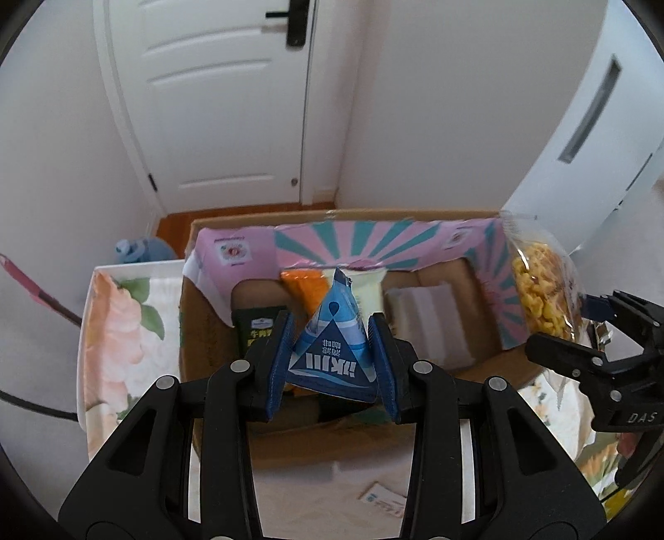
In the actual world, point (300, 464) is how far from point (406, 418)? Tell me briefly. The actual distance between point (300, 464) and point (406, 418) is close to 91 mm.
Please tell me the depth of point (181, 215) as seen from the camera. Tell me briefly. Looking through the camera, point (181, 215) is about 1196 mm away.
Which sits in front relative to the camera, point (455, 265) or point (300, 464)? Tell me briefly. Of point (455, 265) and point (300, 464), nearest the camera position is point (300, 464).
